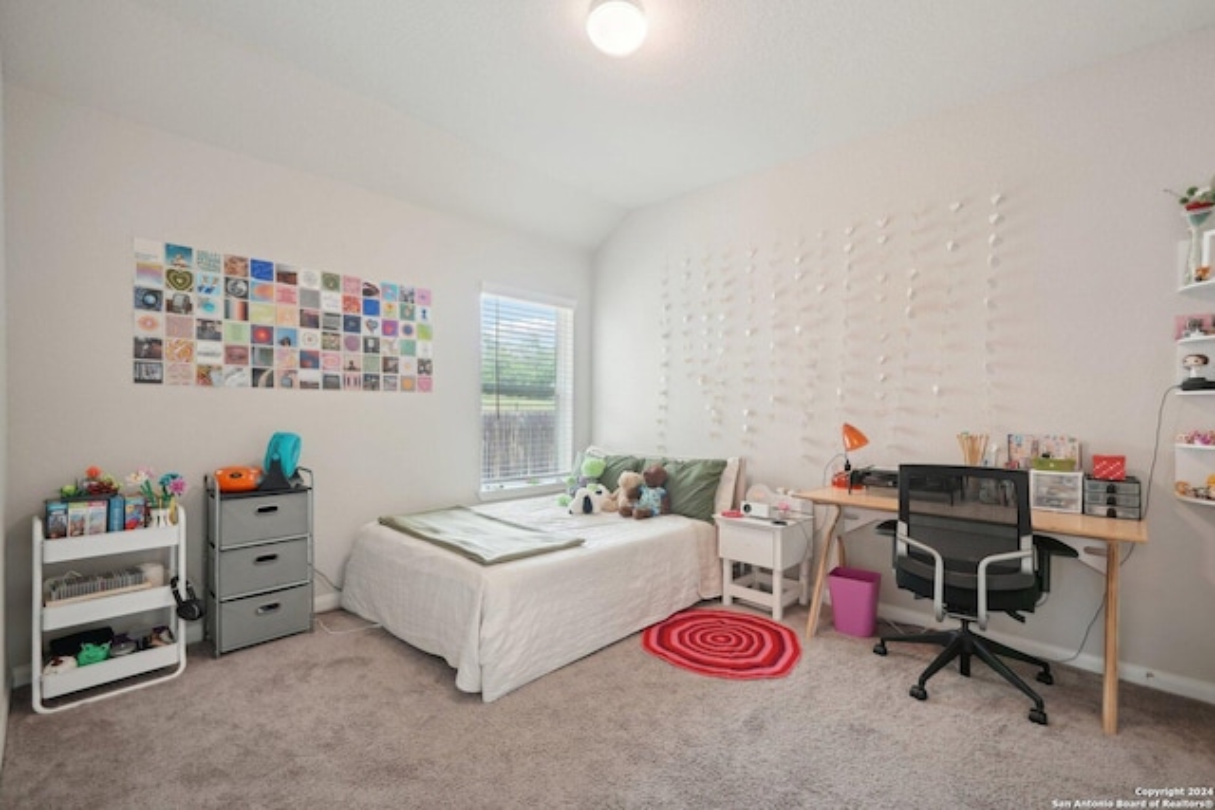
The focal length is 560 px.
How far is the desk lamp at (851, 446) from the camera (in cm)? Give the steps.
Opposite edges: (854, 425), (842, 488)
Physical span ≈ 34.5 cm
Span in pixels = sqrt((854 - 842)^2 + (488 - 425)^2) = 64 px
Distance = focal length * physical span / span in pixels = 560 * 34.5 / 64 = 301.9 cm
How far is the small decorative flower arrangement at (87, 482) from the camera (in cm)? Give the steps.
Opposite edges: (59, 491), (119, 486)
Physical span ≈ 25.5 cm
Span in pixels = sqrt((119 - 59)^2 + (491 - 486)^2) = 60 px
Distance = focal length * physical span / span in pixels = 560 * 25.5 / 60 = 238.0 cm
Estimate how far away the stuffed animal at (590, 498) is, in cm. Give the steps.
Opposite edges: (568, 501), (612, 501)
Physical span ≈ 27.3 cm
Span in pixels = 612 - 568 = 44 px
Distance = focal length * physical span / span in pixels = 560 * 27.3 / 44 = 347.5 cm
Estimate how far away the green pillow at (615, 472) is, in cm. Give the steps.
Opposite edges: (603, 469), (642, 469)
Physical span ≈ 26.8 cm
Span in pixels = 642 - 603 = 39 px
Distance = focal length * physical span / span in pixels = 560 * 26.8 / 39 = 384.8 cm
